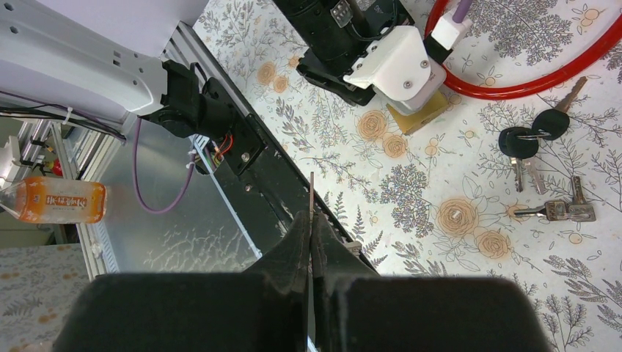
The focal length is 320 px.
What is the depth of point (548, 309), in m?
0.278
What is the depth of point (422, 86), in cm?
24.0
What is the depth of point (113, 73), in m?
0.344
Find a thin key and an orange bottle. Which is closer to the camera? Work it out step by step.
Thin key: at (532, 171), depth ≈ 29.7 cm
Orange bottle: at (46, 199), depth ≈ 63.9 cm
Depths: 29.7 < 63.9
Closer to the camera: thin key
